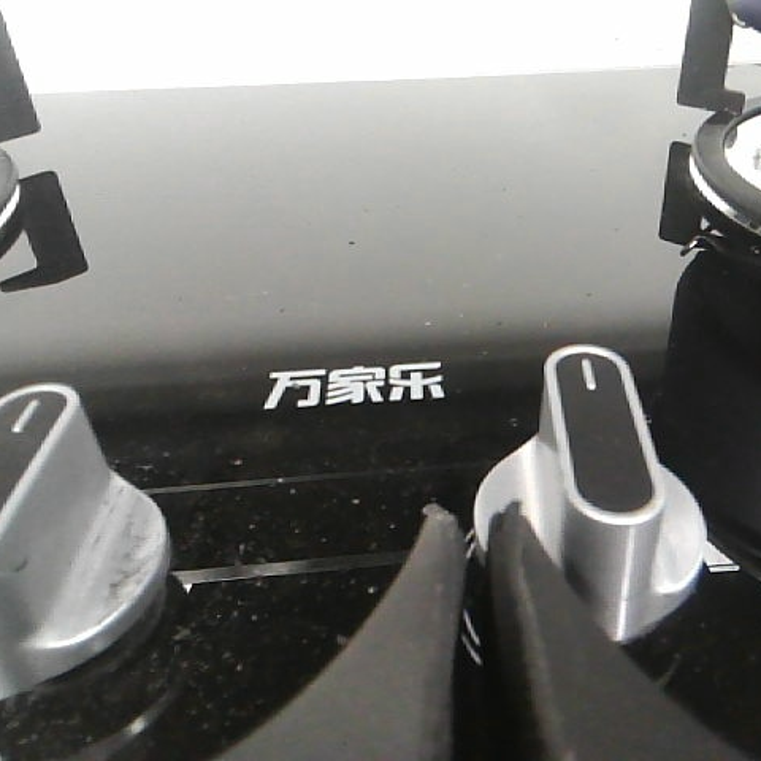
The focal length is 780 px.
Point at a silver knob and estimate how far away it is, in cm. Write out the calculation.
Position in the image: (68, 546)
Endpoints: (68, 389), (68, 669)
Apparent size = 669 - 389 = 280 px
True size ≈ 5.0 cm
Depth = focal length · true size / apparent size = 780 · 5.0 / 280 = 13.9 cm
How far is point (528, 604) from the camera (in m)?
0.086
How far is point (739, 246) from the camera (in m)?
0.273
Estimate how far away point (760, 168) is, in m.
0.305
